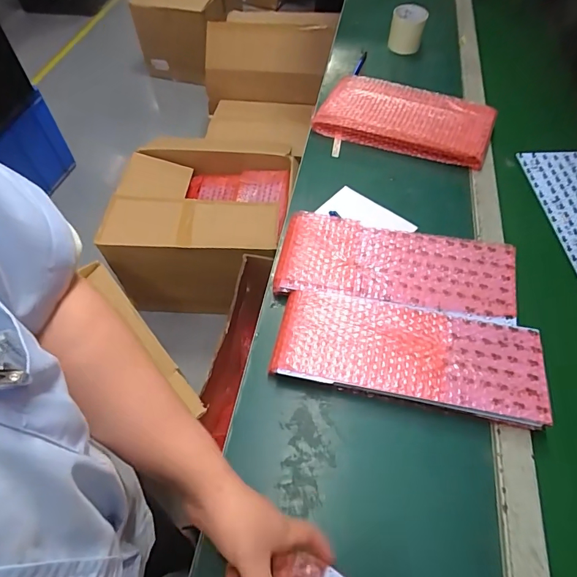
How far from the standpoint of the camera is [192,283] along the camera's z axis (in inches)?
50.21

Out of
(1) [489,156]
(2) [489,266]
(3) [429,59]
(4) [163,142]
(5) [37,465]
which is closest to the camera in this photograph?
(5) [37,465]

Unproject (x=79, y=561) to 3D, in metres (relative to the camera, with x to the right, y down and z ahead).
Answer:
(-0.107, 0.140, 0.209)

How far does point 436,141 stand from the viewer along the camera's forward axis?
715 mm

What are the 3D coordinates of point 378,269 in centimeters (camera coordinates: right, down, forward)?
(12.5, -2.7, 56.3)

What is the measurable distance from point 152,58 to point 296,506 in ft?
8.113

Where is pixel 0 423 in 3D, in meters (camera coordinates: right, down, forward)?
(-0.122, 0.057, 0.172)

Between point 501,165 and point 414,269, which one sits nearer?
point 414,269

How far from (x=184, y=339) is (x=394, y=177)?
3.243 feet

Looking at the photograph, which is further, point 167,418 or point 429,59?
point 429,59

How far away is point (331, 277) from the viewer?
0.557 m

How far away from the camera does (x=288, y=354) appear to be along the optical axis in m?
0.494

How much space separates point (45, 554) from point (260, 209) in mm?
1088

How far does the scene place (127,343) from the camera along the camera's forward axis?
13.39 inches

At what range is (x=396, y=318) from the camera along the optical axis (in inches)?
20.44

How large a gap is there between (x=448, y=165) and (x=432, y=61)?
1.287 ft

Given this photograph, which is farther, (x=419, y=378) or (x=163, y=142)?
(x=163, y=142)

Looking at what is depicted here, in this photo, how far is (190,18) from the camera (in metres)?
2.022

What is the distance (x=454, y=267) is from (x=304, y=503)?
35.7cm

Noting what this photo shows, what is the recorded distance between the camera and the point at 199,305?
1.374 m

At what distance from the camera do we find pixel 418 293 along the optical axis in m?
0.546

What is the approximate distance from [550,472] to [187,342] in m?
1.122

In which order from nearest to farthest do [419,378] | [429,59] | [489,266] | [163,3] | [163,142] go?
1. [419,378]
2. [489,266]
3. [429,59]
4. [163,142]
5. [163,3]
